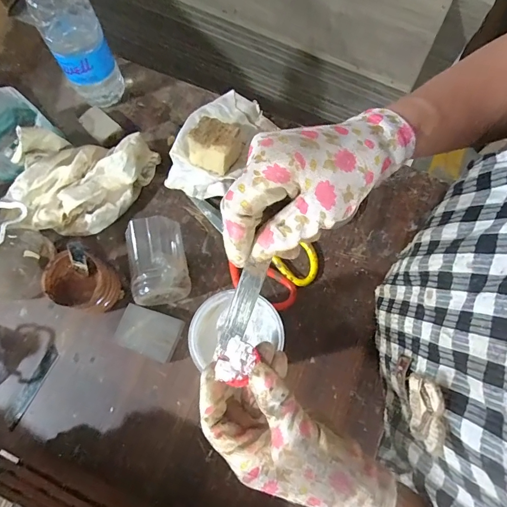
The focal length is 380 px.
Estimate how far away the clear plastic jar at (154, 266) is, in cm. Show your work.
Opposite edges: (158, 215), (158, 305)
Physical span ≈ 11.0 cm
Span in the image = 305 - 215 = 90 px
Depth = focal length × physical span / span in the image = 380 × 11.0 / 90 = 46.4 cm
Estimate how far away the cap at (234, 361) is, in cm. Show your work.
Opposite edges: (238, 337), (216, 379)
Physical span ≈ 3.6 cm
Span in the image = √((238 - 216)² + (379 - 337)²) = 47 px
Depth = focal length × physical span / span in the image = 380 × 3.6 / 47 = 29.1 cm
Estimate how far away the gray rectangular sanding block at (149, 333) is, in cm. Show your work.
Opposite edges: (120, 319), (177, 343)
Physical span ≈ 7.5 cm
Span in the image = √((177 - 120)² + (343 - 319)²) = 62 px
Depth = focal length × physical span / span in the image = 380 × 7.5 / 62 = 46.0 cm
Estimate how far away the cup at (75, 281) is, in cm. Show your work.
Opposite edges: (41, 280), (120, 281)
Physical span ≈ 9.5 cm
Span in the image = √((120 - 41)² + (281 - 280)²) = 79 px
Depth = focal length × physical span / span in the image = 380 × 9.5 / 79 = 45.7 cm
